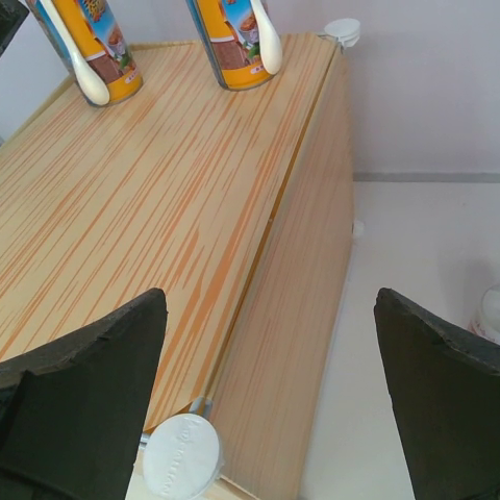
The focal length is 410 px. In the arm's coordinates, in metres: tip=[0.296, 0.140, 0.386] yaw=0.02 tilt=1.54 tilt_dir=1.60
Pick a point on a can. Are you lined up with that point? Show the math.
Can: at (226, 25)
Where the gripper would land if it went straight down: (335, 466)
Error right in the picture ≈ -0.042 m
Error up in the picture ≈ 0.274 m
Picture right, in the arm's axes = (cos(yaw), sin(yaw)) = (cos(0.02), sin(0.02)) = (1.000, 0.020)
Picture up, in the arm's axes = (-sin(yaw), cos(yaw)) = (-0.020, 1.000)
Move = error right · picture right + error up · picture up = -0.042 · (1.000, 0.020) + 0.274 · (-0.020, 1.000) = (-0.047, 0.273) m
New position = tip + move = (0.296, 0.140) + (-0.047, 0.273) = (0.249, 0.413) m
Distance to move = √((-0.047)² + 0.273²) = 0.277 m
Lined up (within 0.02 m)? 0.277 ≥ 0.02, so no
